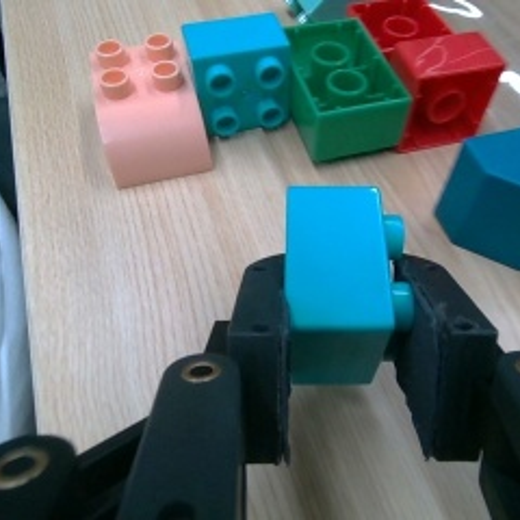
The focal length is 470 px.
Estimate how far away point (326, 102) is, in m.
0.153
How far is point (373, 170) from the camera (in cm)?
16.2
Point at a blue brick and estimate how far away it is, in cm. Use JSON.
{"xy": [243, 70], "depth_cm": 14.9}
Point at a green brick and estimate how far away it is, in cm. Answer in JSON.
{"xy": [345, 94], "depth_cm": 14.8}
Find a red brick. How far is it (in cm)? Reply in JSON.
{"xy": [434, 70], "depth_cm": 14.3}
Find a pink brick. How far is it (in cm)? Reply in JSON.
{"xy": [148, 109], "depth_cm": 14.8}
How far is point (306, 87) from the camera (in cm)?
14.7
